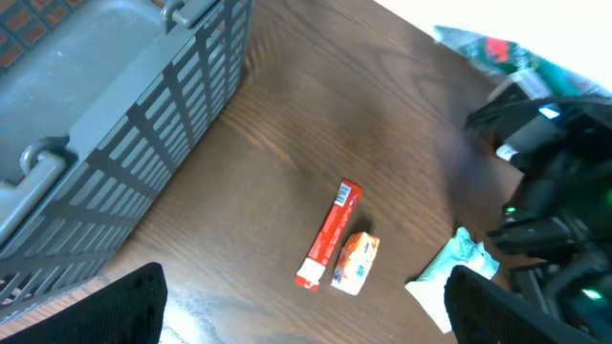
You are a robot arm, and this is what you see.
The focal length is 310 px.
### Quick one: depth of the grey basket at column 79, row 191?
approximately 8 in

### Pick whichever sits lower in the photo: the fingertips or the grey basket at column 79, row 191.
the fingertips

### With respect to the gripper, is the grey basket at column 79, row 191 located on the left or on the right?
left

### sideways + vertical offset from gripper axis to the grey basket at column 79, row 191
left: 6 in; down: 1 in

